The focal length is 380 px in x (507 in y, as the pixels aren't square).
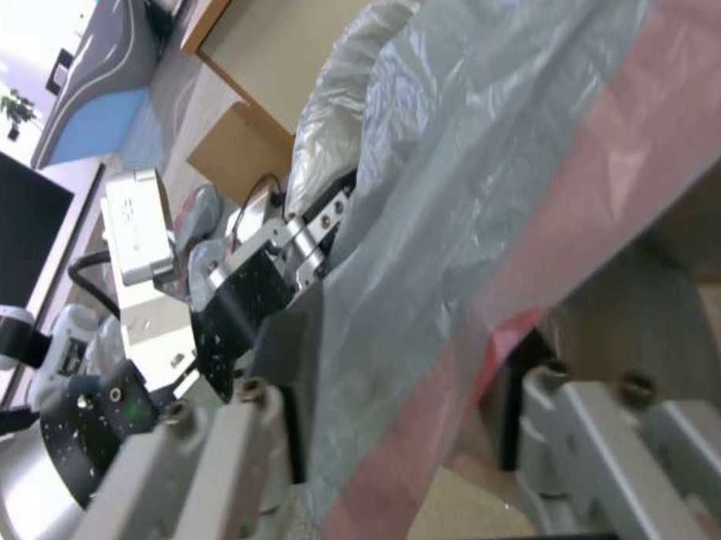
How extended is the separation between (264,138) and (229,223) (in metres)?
0.28

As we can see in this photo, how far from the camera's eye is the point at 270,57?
0.45 metres

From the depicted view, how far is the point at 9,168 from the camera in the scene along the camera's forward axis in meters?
4.51

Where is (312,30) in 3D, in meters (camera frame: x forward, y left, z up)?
(0.419, 0.053, 0.199)

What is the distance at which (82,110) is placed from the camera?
15.370ft

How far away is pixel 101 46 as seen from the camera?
4.70 m

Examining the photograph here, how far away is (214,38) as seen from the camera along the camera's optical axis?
441mm

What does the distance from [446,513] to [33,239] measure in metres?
5.74

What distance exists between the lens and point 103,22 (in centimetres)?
473.5

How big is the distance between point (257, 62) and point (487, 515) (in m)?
0.51

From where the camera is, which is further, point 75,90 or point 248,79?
point 75,90

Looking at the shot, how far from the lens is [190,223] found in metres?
1.46

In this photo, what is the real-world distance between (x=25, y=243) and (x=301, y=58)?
18.406 feet

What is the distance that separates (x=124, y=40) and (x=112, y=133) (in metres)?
0.91

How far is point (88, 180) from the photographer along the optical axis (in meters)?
5.17

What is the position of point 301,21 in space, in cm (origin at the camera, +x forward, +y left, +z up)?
(41.2, 6.4, 20.2)

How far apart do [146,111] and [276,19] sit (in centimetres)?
535.9

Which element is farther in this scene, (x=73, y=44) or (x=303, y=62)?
(x=73, y=44)

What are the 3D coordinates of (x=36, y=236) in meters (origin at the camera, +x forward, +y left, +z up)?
(4.575, 3.926, 0.302)

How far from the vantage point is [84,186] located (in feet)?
16.82
